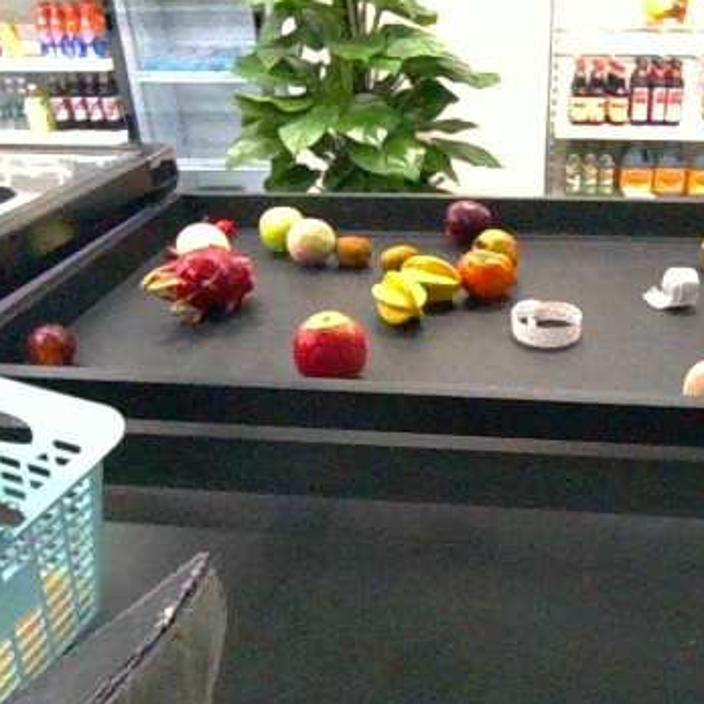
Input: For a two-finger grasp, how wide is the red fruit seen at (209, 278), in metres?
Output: That'd be about 0.091 m.
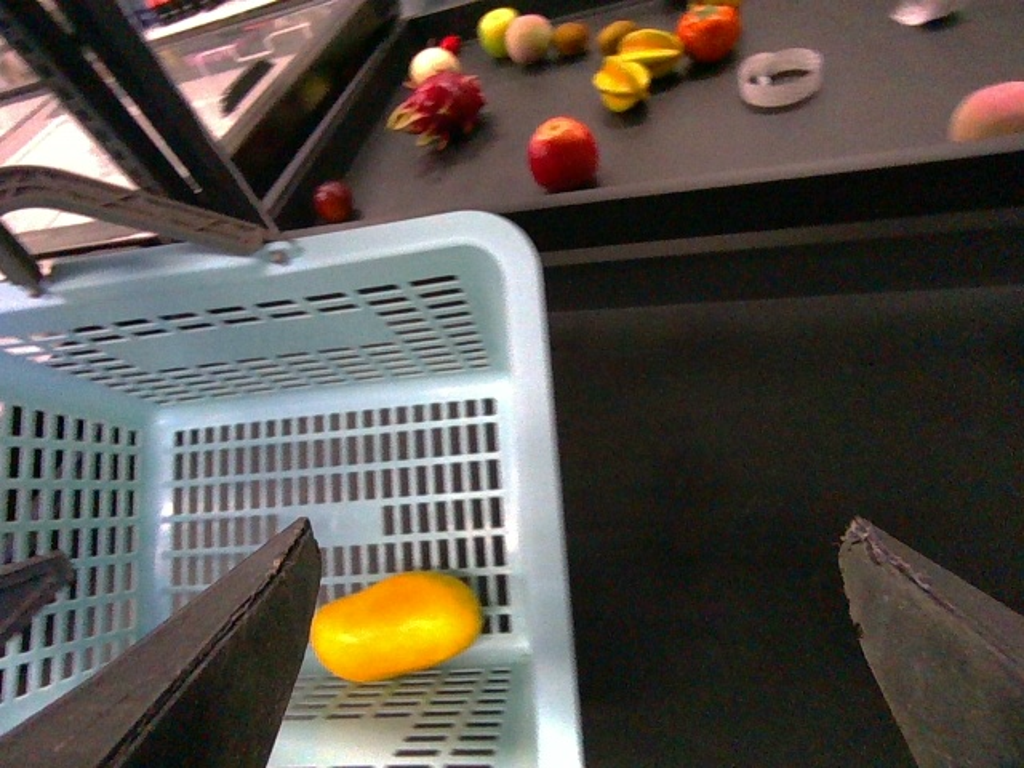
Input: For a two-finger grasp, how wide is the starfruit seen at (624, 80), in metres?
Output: That'd be about 0.069 m.
